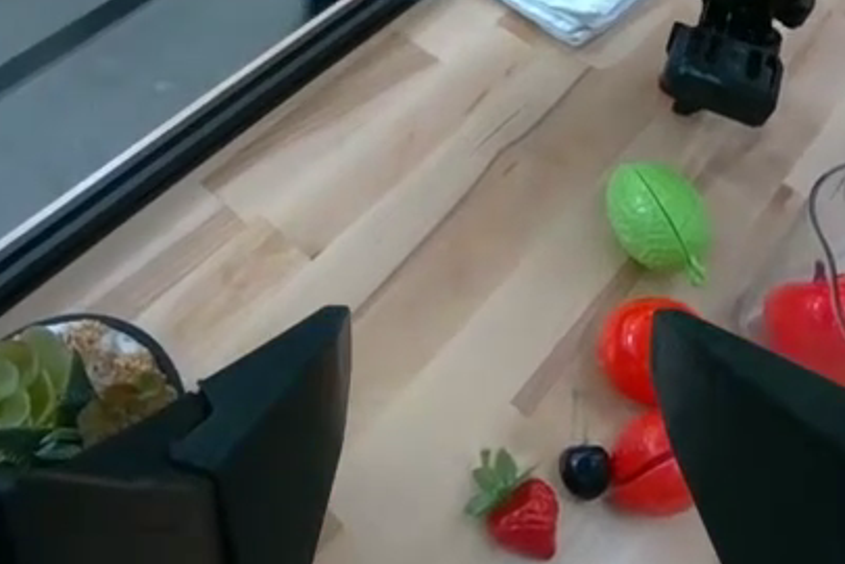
Switching this landscape shot to portrait by rotating it 90 degrees to the left, is the split red fruit located at column 804, row 335 above or below the green lime-like fruit located at column 656, row 207?
(A) above
(B) below
(A) above
If a printer prints this photo starting from its top edge, which of the split red fruit located at column 804, row 335 or the small strawberry located at column 512, row 504 gets printed first?
(A) the small strawberry
(B) the split red fruit
(B) the split red fruit
Which of the split red fruit located at column 804, row 335 or the dark cherry located at column 587, row 462 would a right-to-left scan of the image pass over first?
(A) the dark cherry
(B) the split red fruit
(B) the split red fruit
From the camera's view, to which side is the gripper displaced from the green lime-like fruit located at column 656, row 207, left or right?
(A) left
(B) right
(A) left
Turn the image upside down: which of the dark cherry located at column 587, row 462 or the split red fruit located at column 804, row 335 would now appear lower?
(A) the dark cherry
(B) the split red fruit
(B) the split red fruit
